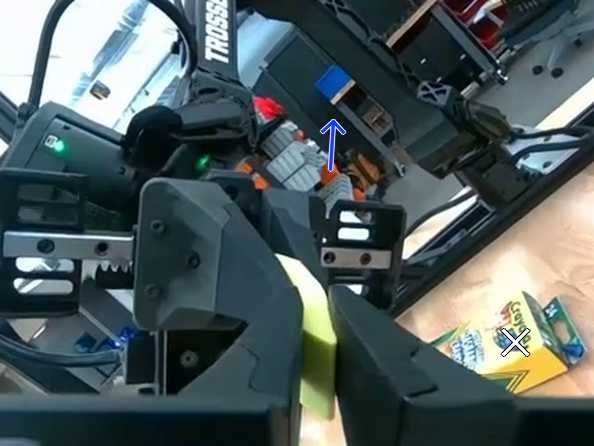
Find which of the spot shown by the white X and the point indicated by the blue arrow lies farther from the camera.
The point indicated by the blue arrow is the more distant one.
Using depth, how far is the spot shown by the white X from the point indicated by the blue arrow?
The distance is about 366.7cm.
